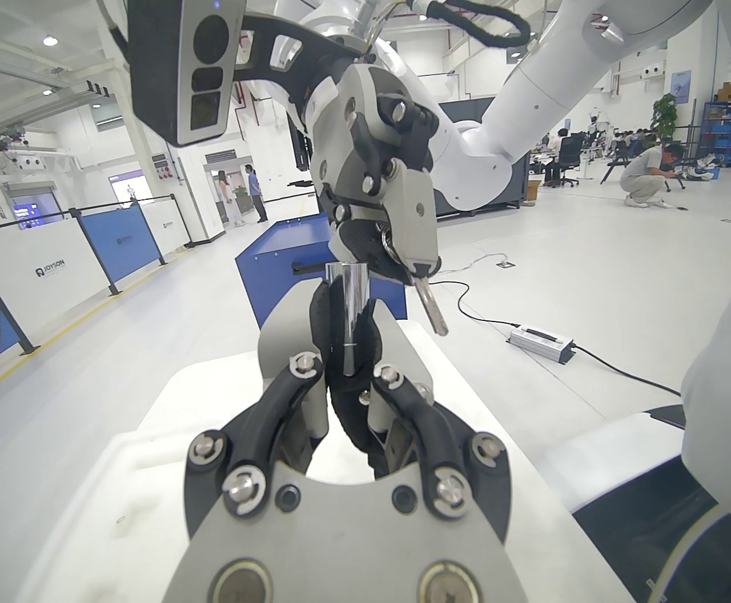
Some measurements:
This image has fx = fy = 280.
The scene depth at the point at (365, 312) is 0.12 m.
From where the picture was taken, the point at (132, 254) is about 4.12 m away.
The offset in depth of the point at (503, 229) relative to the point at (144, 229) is -1.10 m.
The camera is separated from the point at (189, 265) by 4.45 m.
